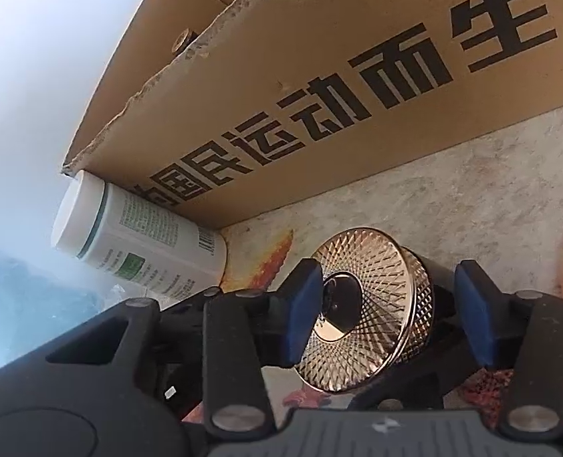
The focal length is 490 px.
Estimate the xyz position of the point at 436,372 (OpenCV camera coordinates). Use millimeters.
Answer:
(41, 41, 132)

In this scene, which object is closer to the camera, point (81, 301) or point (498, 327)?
point (498, 327)

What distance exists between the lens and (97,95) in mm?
337

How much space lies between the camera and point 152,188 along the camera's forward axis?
0.30m

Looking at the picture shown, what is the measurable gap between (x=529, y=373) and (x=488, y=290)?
1.60 inches

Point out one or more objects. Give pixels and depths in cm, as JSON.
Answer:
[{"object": "jar", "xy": [373, 322], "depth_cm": 13.6}, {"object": "white bottle", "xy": [139, 235], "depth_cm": 28.9}, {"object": "open box", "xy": [380, 15], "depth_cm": 14.1}]

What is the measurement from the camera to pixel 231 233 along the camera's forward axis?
1.114 feet

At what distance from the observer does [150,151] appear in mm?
256

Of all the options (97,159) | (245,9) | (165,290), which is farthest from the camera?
(165,290)

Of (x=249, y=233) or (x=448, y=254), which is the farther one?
(x=249, y=233)

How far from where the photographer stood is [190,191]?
29.6 centimetres

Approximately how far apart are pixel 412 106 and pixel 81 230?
193 mm

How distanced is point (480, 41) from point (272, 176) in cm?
14.0

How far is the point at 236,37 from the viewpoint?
0.533 ft

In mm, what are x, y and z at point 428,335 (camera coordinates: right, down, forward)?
(39, 30, 132)

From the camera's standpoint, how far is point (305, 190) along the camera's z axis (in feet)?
0.88

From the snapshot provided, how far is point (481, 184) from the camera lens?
0.19m

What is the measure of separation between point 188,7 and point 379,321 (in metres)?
0.36
